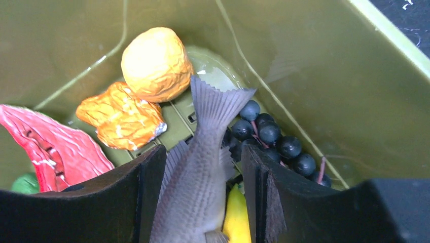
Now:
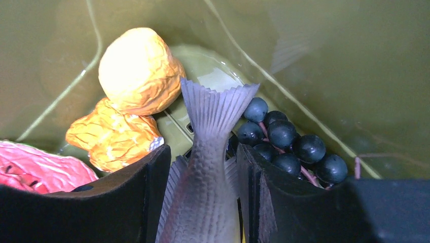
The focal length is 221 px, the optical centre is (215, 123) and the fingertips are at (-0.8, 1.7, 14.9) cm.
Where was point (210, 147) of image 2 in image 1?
[210, 136]
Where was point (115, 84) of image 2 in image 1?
[137, 72]
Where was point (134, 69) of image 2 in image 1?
[155, 62]
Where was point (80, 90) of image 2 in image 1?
[96, 72]
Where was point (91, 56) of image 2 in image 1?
[114, 44]
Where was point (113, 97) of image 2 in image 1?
[132, 83]
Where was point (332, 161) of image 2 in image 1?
[305, 158]
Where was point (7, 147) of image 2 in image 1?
[27, 113]
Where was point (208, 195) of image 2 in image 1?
[203, 175]
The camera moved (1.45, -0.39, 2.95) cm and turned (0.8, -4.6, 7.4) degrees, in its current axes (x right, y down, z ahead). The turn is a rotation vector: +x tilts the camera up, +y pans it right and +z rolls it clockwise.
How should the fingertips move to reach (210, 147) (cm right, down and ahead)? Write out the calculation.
Match in image 1: (210, 136)
Lens distortion: small
Without the rotation = (210, 136) rotated by (-0.8, 4.6, -7.4) degrees = (230, 139)
Parallax in x = 230 - 210 = 20 px
Pixels from centre = 230 - 215 = 15 px
Depth = (focal length * move right - pixels from centre * move ahead) / parallax = (221 * 1.45 - 15 * 2.95) / 20 = (320.45 - 44.25) / 20 = 276.2 / 20 = 13.8 cm
Right of the camera = (x - centre x) * depth / focal length = (210 - 215) * 13.8 / 221 = -0.3 cm
Down from the camera = (y - centre y) * depth / focal length = (147 - 123) * 13.8 / 221 = 1.5 cm
Offset = (right, down, depth) - fingertips = (-0.3, 1.5, 13.8) - (-0.8, 1.7, 14.9) = (0.5, -0.2, -1.1) cm
Is that point where the fingertips would close? maybe
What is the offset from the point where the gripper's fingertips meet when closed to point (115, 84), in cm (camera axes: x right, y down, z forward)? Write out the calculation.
Match in image 1: (137, 72)
Lens distortion: small
Without the rotation = (137, 72) rotated by (-0.8, 4.6, -7.4) degrees = (151, 86)
Parallax in x = 151 - 115 = 36 px
Pixels from centre = 151 - 215 = -64 px
Depth = (focal length * move right - pixels from centre * move ahead) / parallax = (221 * 1.45 - (-64) * 2.95) / 36 = (320.45 - (-188.8)) / 36 = 509.25 / 36 = 14.1 cm
Right of the camera = (x - centre x) * depth / focal length = (115 - 215) * 14.1 / 221 = -6.4 cm
Down from the camera = (y - centre y) * depth / focal length = (84 - 123) * 14.1 / 221 = -2.5 cm
Offset = (right, down, depth) - fingertips = (-6.4, -2.5, 14.1) - (-0.8, 1.7, 14.9) = (-5.6, -4.2, -0.8) cm
Is that point where the fingertips would close? no
